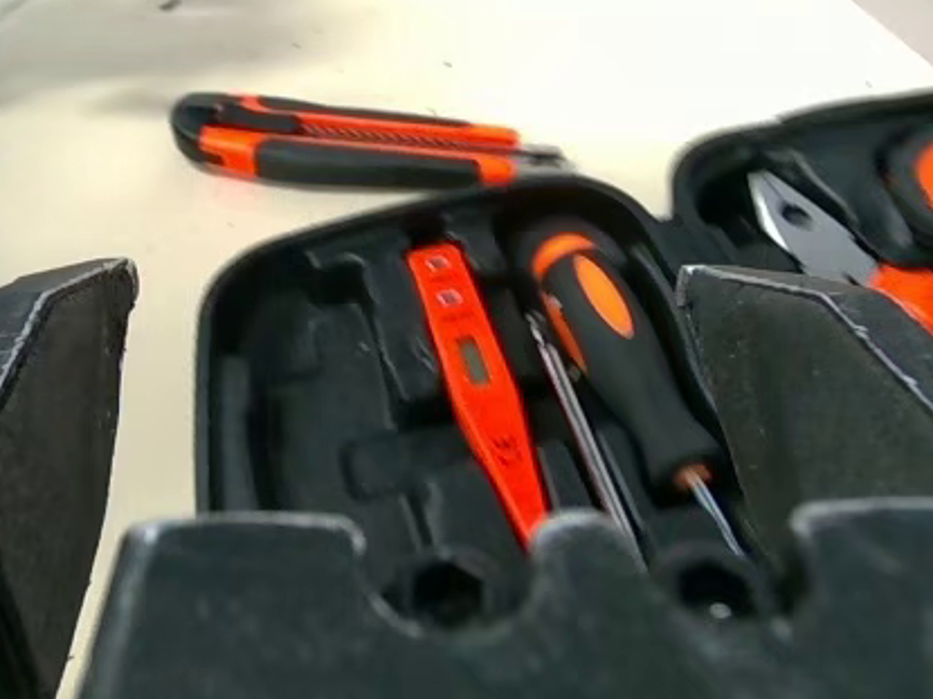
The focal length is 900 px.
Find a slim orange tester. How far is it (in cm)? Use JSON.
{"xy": [470, 378], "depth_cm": 24.2}
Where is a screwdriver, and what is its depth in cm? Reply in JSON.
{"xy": [610, 347], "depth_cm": 24.0}
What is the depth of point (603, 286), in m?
0.253
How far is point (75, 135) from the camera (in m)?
0.372
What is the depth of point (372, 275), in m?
0.270
